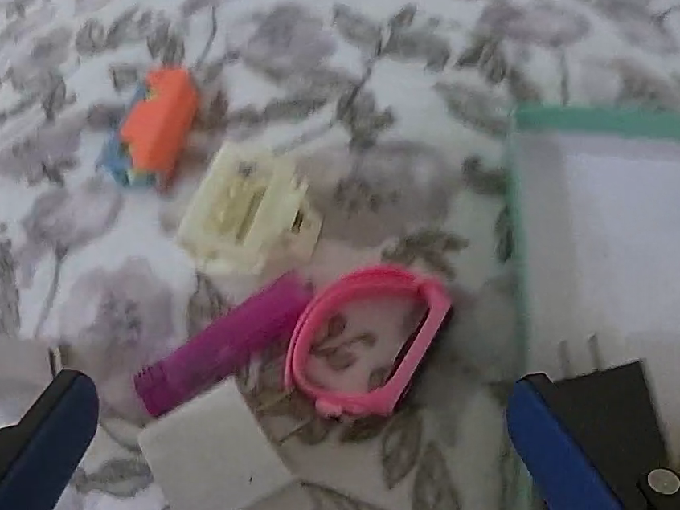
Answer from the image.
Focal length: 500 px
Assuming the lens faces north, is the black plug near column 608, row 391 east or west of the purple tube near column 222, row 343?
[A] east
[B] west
[A] east
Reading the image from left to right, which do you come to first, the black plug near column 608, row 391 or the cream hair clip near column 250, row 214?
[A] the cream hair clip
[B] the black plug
[A] the cream hair clip
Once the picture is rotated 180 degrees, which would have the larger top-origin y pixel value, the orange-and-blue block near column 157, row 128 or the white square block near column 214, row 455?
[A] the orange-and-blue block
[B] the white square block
[A] the orange-and-blue block
